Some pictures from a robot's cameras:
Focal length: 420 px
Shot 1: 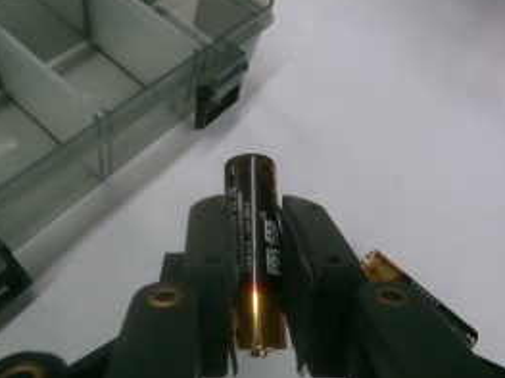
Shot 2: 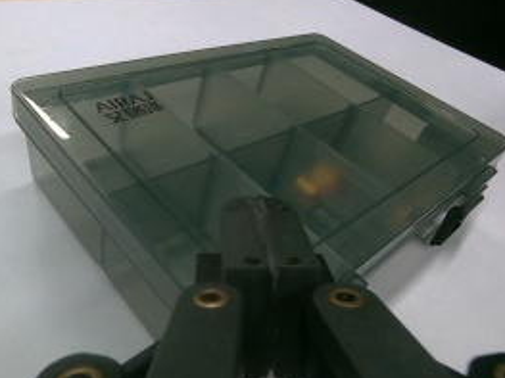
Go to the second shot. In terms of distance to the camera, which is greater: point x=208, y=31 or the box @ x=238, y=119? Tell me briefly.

Point x=208, y=31 lies farther out.

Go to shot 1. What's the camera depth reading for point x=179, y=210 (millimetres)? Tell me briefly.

I'd say 169 millimetres.

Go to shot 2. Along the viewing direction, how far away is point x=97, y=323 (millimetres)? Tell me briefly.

I'd say 139 millimetres.

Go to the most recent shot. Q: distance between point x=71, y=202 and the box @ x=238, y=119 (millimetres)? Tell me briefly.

roughly 85 millimetres

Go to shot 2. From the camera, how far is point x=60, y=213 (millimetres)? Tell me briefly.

169 millimetres.

